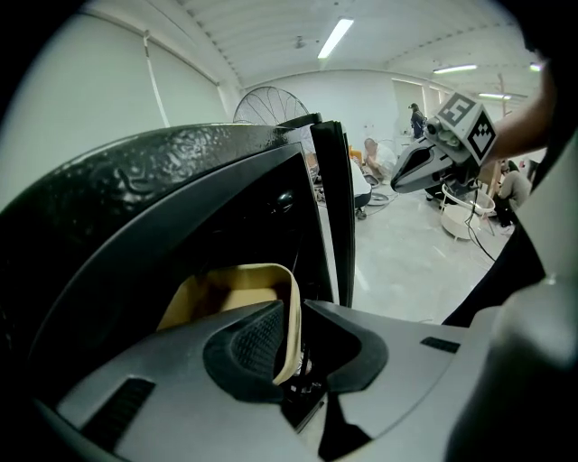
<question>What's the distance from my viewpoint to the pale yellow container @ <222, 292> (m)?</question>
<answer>Approx. 0.157 m.</answer>
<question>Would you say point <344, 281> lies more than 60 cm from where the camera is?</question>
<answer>No.</answer>
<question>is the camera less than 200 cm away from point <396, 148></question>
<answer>No.</answer>
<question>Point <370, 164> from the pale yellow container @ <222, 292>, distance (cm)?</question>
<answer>Approx. 299.2 cm.</answer>
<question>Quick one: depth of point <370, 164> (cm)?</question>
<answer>Approx. 224.0 cm.</answer>
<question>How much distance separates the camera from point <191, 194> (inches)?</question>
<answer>Approx. 1.6 in.</answer>
